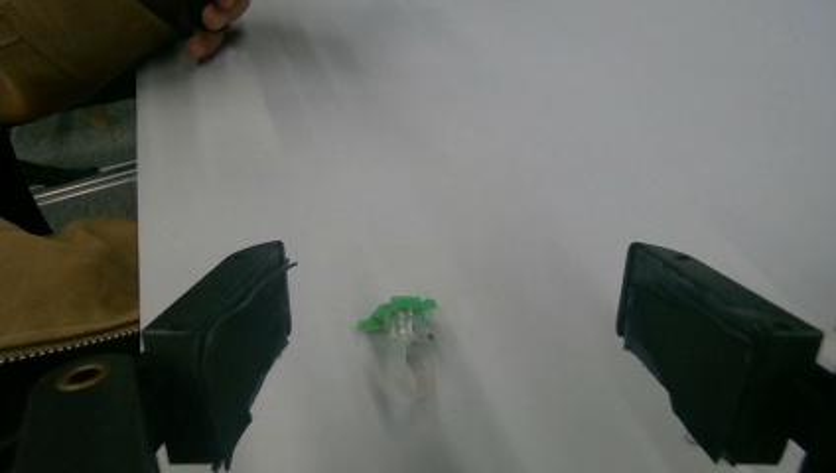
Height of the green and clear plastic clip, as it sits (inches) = 0.8
